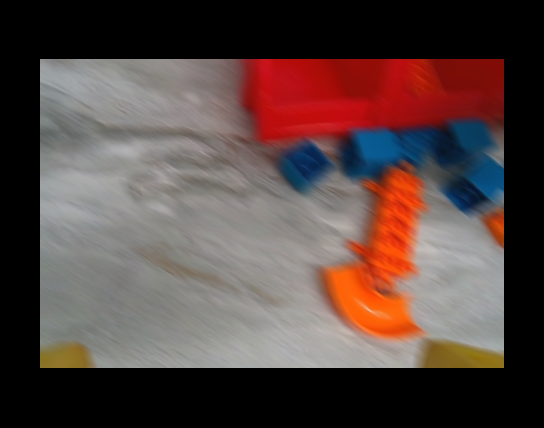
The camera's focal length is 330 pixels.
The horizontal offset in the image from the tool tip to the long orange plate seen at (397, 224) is 4.8 inches right.
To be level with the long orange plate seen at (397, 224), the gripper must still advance 7.4 inches.
